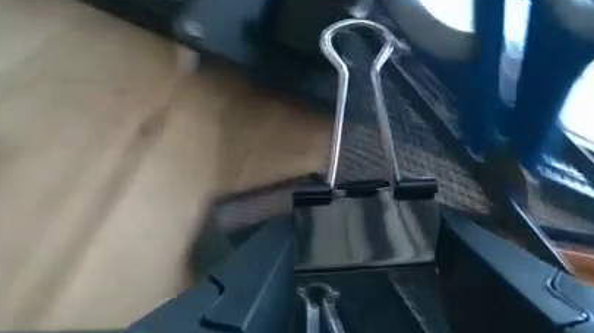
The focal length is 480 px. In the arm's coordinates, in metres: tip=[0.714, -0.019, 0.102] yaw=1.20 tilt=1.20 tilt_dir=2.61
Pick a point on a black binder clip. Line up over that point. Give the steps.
Black binder clip: at (365, 228)
Where the gripper would land: (371, 232)
Offset right in the picture ≈ -0.003 m
Offset up in the picture ≈ -0.002 m
Picture right, in the arm's axes = (cos(yaw), sin(yaw)) = (cos(1.20), sin(1.20)) = (0.362, 0.932)
Picture up, in the arm's axes = (-sin(yaw), cos(yaw)) = (-0.932, 0.362)
Move = offset right × picture right + offset up × picture up = -0.003 × (0.362, 0.932) + (-0.002) × (-0.932, 0.362) = (0.001, -0.004) m
New position = tip + move = (0.714, -0.019) + (0.001, -0.004) = (0.715, -0.023) m
Length of the move = √(0.001² + (-0.004)²) = 0.004 m
Lined up to begin with (within 0.02 m)? 0.004 < 0.02, so yes
